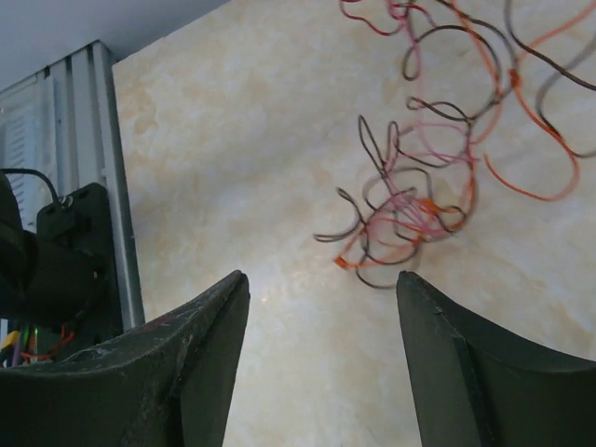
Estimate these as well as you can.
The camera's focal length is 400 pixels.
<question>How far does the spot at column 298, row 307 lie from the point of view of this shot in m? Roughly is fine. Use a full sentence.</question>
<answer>Seen from the camera, the spot at column 298, row 307 lies at a depth of 0.28 m.</answer>
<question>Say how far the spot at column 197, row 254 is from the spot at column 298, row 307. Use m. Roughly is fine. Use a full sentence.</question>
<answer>The 3D distance between the spot at column 197, row 254 and the spot at column 298, row 307 comes to 0.10 m.</answer>
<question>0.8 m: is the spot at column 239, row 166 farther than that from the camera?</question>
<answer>No</answer>
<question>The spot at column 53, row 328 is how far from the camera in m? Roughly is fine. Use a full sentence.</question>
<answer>The distance between the lens and the spot at column 53, row 328 is 0.32 m.</answer>
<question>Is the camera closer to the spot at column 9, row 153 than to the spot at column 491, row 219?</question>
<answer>No</answer>
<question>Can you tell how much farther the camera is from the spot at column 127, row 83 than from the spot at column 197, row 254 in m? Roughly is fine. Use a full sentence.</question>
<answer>The extra depth of the spot at column 127, row 83 over the spot at column 197, row 254 is 0.12 m.</answer>
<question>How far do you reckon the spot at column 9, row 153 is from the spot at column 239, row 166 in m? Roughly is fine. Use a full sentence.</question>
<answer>The distance separating the spot at column 9, row 153 and the spot at column 239, row 166 is roughly 0.29 m.</answer>
